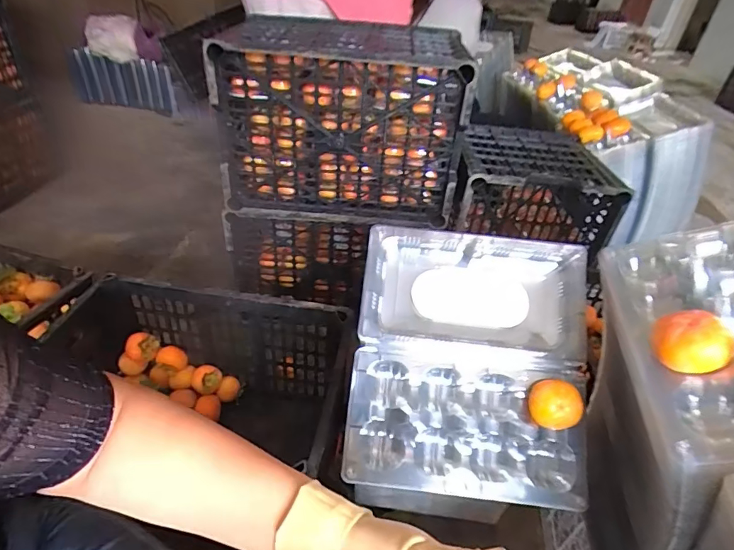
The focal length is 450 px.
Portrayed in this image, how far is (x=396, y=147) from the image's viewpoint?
0.939m

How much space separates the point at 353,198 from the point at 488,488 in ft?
2.290

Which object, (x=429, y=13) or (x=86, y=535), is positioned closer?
(x=86, y=535)

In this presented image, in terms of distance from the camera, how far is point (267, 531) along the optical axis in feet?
1.021

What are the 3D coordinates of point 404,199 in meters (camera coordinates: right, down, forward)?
(0.085, -0.172, 1.014)

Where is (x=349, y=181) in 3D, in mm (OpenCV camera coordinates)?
(-40, -209, 1000)

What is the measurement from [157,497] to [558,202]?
91.8cm

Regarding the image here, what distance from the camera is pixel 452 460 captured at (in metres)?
0.497

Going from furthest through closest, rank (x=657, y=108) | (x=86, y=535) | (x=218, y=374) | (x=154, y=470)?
(x=657, y=108), (x=218, y=374), (x=86, y=535), (x=154, y=470)

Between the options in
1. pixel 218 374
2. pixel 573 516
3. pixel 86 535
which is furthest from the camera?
pixel 218 374

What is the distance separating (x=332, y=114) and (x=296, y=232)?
1.055ft

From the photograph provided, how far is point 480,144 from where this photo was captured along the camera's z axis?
105.7 centimetres

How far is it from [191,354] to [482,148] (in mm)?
814

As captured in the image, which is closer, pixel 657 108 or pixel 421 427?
pixel 421 427

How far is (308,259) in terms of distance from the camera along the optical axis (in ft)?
3.827

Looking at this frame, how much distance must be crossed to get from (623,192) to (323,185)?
637 millimetres

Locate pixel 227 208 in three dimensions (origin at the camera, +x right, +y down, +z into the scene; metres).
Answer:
(-0.324, -0.155, 1.035)

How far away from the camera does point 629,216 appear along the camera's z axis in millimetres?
1290

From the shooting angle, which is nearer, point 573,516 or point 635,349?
point 635,349

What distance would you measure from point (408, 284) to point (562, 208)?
1.909 ft

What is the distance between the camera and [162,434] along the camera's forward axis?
33.1 centimetres

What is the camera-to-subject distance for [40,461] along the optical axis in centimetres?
27.6

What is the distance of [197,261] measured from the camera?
1482mm
